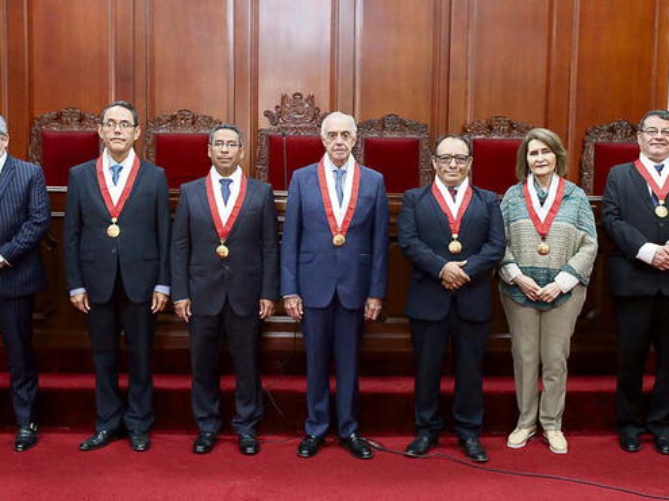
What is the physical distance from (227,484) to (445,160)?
153 centimetres

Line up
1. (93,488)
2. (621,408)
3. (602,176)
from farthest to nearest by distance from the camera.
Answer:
(602,176)
(621,408)
(93,488)

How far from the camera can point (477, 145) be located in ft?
16.9

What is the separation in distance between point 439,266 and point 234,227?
854 millimetres

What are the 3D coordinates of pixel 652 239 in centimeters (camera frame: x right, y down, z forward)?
(135, -5, 290)

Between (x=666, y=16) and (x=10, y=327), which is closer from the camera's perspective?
(x=10, y=327)

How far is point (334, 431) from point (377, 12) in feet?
11.5

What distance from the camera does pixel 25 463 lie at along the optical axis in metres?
2.74

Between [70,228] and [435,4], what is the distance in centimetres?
360

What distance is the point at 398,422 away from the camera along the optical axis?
124 inches

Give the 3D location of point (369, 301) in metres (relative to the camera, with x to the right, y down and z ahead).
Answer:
(0.14, 0.21, 2.80)

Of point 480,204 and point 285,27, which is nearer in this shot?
point 480,204

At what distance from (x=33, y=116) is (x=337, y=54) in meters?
2.41

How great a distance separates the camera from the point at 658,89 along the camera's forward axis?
5330 millimetres

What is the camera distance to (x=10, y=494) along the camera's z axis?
8.06ft

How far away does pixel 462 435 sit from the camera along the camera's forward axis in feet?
9.44

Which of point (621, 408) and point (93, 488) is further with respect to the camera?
point (621, 408)

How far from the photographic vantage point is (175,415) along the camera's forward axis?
3158mm

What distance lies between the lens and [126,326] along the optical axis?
291 cm

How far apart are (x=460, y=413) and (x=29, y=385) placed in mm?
1859

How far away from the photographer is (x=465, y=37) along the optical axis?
5.32 meters

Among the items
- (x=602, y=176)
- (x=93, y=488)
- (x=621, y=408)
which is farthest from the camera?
(x=602, y=176)

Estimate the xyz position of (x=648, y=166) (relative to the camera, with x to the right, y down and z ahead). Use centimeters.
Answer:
(136, -36, 295)
